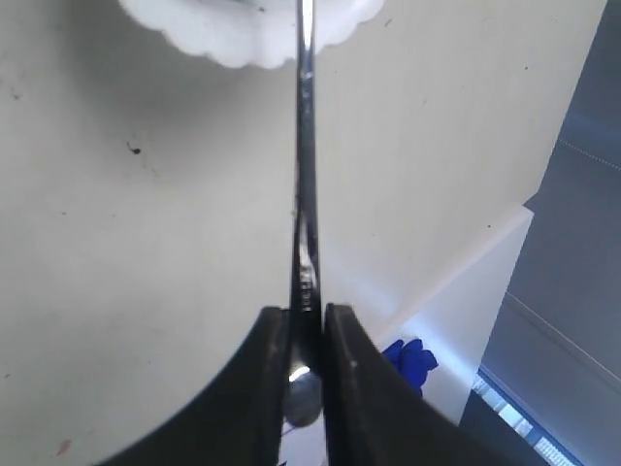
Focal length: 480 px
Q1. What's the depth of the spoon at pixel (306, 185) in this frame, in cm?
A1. 10.5 centimetres, roughly.

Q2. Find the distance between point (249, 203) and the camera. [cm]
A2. About 30.5 centimetres.

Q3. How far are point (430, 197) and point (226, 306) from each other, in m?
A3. 0.236 metres

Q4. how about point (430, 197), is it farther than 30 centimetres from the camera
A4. yes

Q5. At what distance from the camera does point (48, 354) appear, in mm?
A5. Close to 268 millimetres.

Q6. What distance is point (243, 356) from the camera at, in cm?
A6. 9.0 centimetres, roughly.

